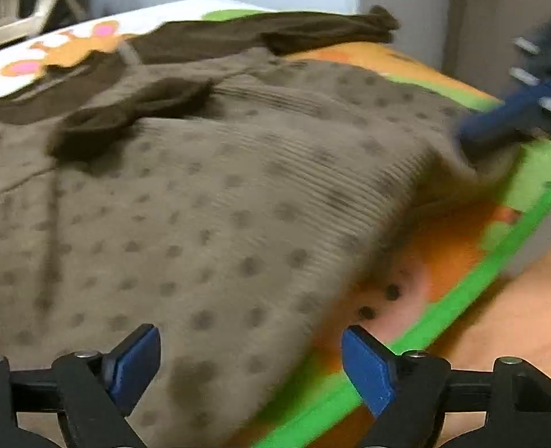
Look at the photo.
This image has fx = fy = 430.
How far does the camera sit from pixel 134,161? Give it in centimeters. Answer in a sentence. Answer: The camera is separated from pixel 134,161 by 27.3 cm.
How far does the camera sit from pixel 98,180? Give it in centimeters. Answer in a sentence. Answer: The camera is separated from pixel 98,180 by 26.6 cm.
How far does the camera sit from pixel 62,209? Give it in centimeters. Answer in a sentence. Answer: The camera is separated from pixel 62,209 by 24.9 cm.
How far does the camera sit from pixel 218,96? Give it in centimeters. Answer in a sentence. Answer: The camera is separated from pixel 218,96 by 33.9 cm.
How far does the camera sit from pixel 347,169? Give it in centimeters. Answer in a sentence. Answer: The camera is separated from pixel 347,169 by 22.0 cm.
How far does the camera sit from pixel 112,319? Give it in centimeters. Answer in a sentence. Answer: The camera is separated from pixel 112,319 by 19.0 cm.
